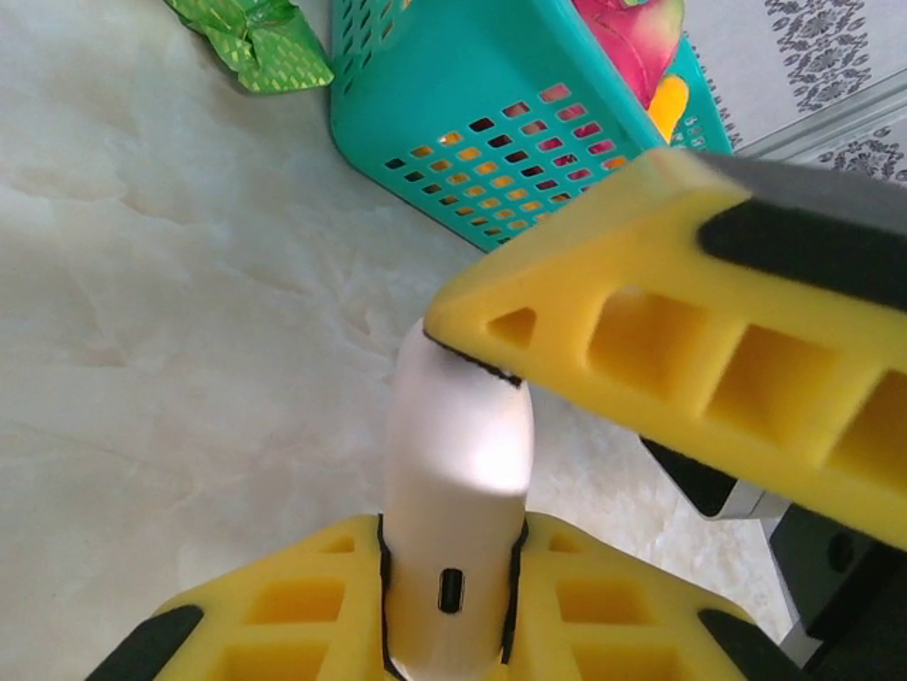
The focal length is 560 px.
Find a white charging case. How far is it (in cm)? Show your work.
Position in the image: (461, 427)
Edge pixels: (386, 498), (525, 504)
Apparent size = √((525 - 386)² + (504 - 498)²) = 139 px
Real size ≈ 1.9 cm
Depth = focal length × real size / apparent size = 560 × 1.9 / 139 = 7.7 cm
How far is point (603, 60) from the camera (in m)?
0.146
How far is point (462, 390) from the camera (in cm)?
7.2
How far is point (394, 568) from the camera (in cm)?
7.9
